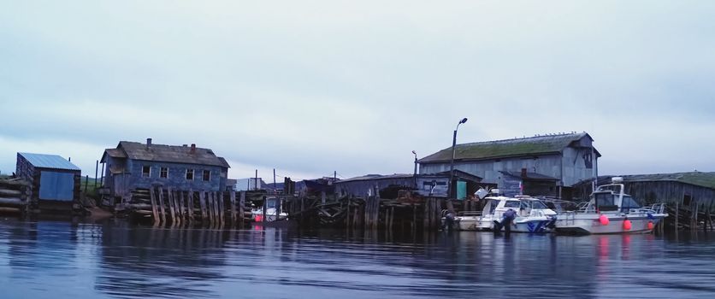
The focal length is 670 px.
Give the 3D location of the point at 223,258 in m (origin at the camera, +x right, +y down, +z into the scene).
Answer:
(-2.87, 2.34, 14.35)

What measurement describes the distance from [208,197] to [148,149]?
60.8 ft

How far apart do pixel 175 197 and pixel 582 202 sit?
90.8ft

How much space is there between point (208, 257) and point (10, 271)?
15.5 feet

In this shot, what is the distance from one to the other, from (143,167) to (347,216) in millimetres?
23712

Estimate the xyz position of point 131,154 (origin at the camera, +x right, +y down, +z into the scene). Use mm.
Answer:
(-19512, 406, 57688)

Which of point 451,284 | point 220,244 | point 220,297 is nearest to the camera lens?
point 220,297

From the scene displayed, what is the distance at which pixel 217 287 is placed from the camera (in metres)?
9.33

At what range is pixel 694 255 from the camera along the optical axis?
20.0 metres

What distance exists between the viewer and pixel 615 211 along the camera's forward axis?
4081 centimetres

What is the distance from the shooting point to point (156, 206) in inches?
1639

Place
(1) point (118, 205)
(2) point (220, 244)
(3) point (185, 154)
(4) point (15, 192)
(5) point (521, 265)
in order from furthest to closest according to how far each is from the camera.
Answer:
(3) point (185, 154), (1) point (118, 205), (4) point (15, 192), (2) point (220, 244), (5) point (521, 265)

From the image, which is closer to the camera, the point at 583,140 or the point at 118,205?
the point at 118,205

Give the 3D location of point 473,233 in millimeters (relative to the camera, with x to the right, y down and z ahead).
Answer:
(6536, 4751, 37719)

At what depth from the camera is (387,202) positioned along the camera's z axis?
42312mm

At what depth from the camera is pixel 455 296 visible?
29.6 ft

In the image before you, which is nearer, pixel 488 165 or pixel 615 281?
pixel 615 281

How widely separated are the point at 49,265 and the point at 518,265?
955 cm

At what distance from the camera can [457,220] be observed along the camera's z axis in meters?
41.3

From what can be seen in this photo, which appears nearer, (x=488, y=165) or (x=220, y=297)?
(x=220, y=297)

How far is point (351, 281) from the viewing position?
1062cm

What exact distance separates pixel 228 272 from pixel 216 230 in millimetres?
20542

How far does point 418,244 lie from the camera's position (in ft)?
77.6
